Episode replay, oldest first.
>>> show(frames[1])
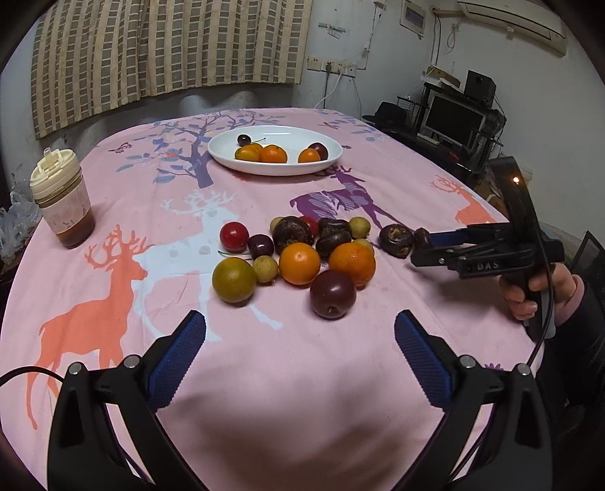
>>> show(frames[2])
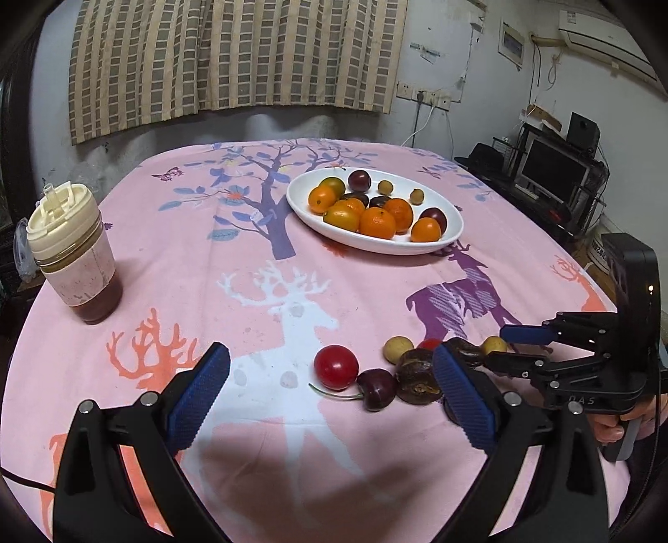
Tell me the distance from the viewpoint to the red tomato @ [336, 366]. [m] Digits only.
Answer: 0.160
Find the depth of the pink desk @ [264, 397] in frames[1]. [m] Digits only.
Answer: 0.136
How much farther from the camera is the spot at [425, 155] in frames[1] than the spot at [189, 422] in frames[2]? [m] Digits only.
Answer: 0.966
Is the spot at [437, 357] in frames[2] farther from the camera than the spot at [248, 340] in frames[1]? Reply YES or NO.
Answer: NO.
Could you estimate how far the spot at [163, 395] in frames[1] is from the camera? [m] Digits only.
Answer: 0.061
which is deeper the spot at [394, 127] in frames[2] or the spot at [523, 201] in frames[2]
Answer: spot at [394, 127] in frames[2]
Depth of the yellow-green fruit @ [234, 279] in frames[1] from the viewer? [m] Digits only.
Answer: 0.174
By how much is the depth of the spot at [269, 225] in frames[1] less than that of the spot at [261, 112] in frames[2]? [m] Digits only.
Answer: 0.609
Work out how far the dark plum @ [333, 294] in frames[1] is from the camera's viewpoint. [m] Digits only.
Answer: 0.172
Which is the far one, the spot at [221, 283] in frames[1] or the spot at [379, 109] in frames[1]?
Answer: spot at [379, 109] in frames[1]
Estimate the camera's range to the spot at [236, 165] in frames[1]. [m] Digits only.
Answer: 0.323
